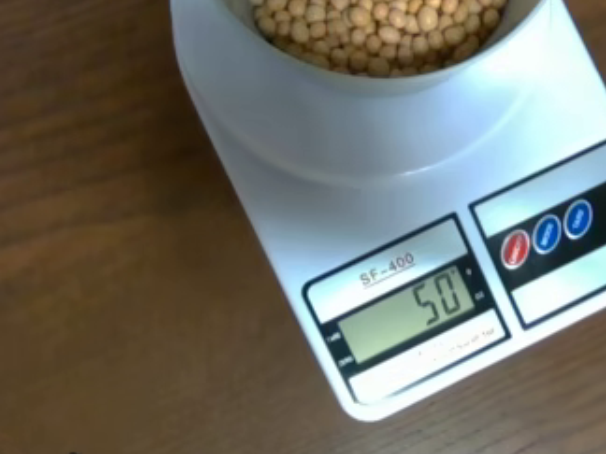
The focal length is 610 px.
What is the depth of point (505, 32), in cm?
19.2
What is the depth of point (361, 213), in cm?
23.5
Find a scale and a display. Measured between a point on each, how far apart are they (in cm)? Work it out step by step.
Scale: pixel (449, 202), depth: about 23.9 cm
Display: pixel (429, 303), depth: about 24.0 cm
Offset in the image plane: about 4.0 cm
Depth offset = 24.0 - 23.9 = 0.1 cm
Distance = sqrt(offset in the image plane^2 + depth offset^2) = sqrt(4.0^2 + 0.1^2) = 4.0 cm
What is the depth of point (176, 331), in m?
0.25
